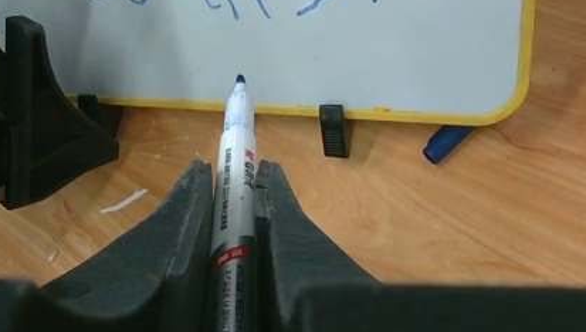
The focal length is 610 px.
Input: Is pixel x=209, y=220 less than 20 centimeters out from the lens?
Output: Yes
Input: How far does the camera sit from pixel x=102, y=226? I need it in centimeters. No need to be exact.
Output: 39 centimeters
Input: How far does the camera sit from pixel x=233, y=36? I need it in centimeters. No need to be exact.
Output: 33 centimeters
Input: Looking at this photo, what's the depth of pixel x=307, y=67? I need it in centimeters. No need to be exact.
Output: 33 centimeters
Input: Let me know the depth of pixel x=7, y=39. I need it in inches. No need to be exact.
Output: 11 inches
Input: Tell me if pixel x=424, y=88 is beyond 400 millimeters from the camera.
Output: No
